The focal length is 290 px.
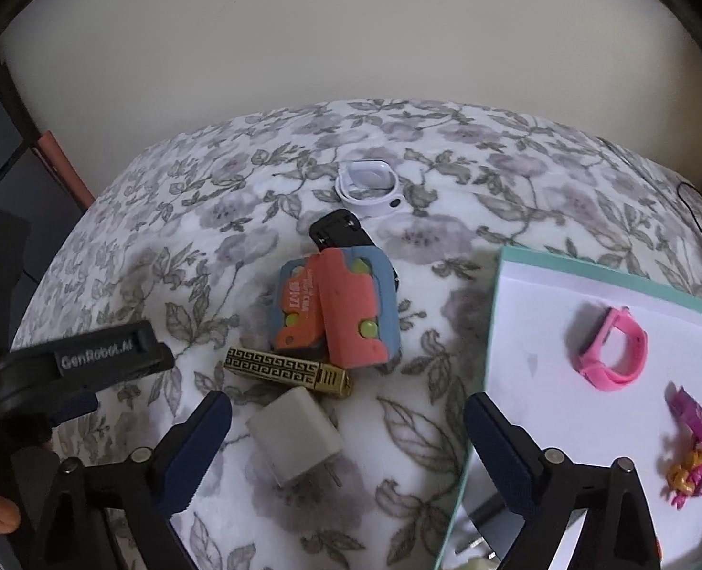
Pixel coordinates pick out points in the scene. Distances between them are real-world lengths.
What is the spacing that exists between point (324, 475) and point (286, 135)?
41.6 centimetres

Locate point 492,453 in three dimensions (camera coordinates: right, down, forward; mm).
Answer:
(48, 55, 78)

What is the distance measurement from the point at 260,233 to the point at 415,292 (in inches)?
6.12

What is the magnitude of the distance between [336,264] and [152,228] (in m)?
0.316

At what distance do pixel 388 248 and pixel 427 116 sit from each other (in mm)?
244

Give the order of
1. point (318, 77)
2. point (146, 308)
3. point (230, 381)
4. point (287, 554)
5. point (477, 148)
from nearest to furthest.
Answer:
point (287, 554), point (230, 381), point (146, 308), point (477, 148), point (318, 77)

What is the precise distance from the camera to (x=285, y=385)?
0.167 metres

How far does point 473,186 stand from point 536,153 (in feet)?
0.396

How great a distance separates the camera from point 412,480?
0.132m

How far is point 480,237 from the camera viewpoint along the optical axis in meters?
0.212

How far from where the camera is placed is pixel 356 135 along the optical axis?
1.110 feet

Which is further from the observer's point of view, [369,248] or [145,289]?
[145,289]

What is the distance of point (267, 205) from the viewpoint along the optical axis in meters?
0.287

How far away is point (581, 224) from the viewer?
200 mm

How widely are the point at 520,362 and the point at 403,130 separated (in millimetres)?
300

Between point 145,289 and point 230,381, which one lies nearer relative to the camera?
point 230,381

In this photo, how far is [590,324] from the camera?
0.154m

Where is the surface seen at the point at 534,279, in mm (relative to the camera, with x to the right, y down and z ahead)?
(128, -6, 178)

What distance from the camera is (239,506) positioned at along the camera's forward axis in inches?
5.30

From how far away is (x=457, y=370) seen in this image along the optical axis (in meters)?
0.163

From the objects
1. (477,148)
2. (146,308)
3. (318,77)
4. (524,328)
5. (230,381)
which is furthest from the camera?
(318,77)

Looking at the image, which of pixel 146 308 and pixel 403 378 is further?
pixel 146 308

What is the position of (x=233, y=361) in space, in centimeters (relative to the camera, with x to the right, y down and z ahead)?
(-7.5, 4.8, 17.2)
